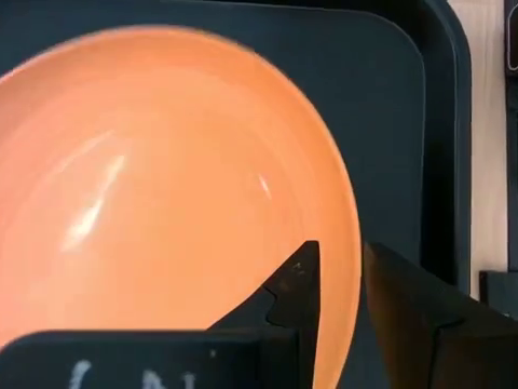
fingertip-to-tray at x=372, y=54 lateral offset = 3 centimetres to the right
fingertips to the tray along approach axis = 15 centimetres
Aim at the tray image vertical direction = up
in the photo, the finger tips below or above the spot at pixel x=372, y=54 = below
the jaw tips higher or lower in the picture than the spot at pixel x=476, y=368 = higher
